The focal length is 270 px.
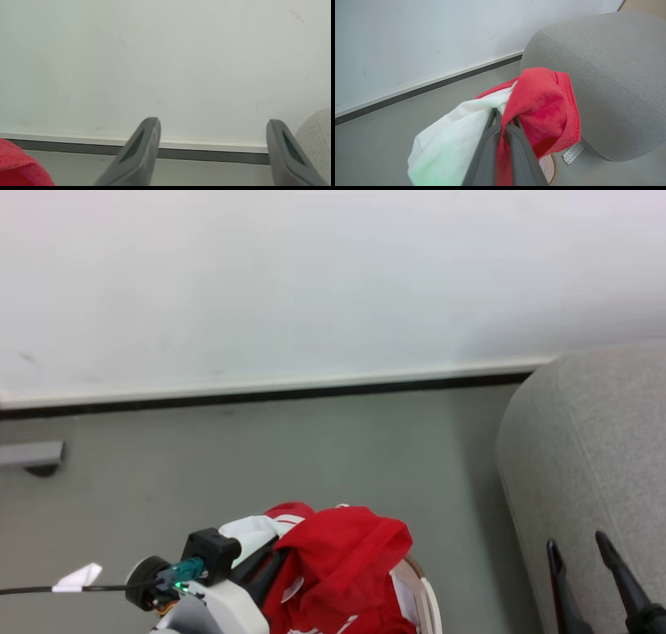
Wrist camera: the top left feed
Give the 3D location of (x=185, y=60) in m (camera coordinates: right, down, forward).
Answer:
(0.047, -0.083, 0.699)

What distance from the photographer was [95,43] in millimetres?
745

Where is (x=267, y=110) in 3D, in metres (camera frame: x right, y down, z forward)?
(0.271, 0.046, 0.694)

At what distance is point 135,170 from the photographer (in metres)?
0.085

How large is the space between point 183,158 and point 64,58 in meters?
0.442

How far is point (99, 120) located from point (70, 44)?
0.235m

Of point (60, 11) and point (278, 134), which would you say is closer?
point (278, 134)

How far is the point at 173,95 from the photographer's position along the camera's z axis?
2.468 ft

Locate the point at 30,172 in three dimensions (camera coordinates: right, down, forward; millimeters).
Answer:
(-101, 60, 217)

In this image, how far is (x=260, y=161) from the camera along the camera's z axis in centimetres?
76.5

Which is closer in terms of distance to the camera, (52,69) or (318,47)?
(318,47)

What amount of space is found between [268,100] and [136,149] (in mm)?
648

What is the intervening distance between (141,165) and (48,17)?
29.59 inches

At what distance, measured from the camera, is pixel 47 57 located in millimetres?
805

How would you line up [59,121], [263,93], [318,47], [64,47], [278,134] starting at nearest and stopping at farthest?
[278,134]
[318,47]
[263,93]
[64,47]
[59,121]

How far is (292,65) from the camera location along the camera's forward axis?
2.050 feet

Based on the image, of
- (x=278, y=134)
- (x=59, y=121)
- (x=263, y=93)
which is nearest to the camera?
(x=278, y=134)

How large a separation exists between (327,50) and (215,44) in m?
0.267

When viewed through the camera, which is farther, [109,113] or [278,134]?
[109,113]

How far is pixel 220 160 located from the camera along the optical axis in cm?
80.6

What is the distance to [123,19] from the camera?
2.287 ft

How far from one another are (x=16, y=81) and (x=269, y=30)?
2.402 feet

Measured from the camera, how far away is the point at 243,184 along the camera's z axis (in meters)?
0.718
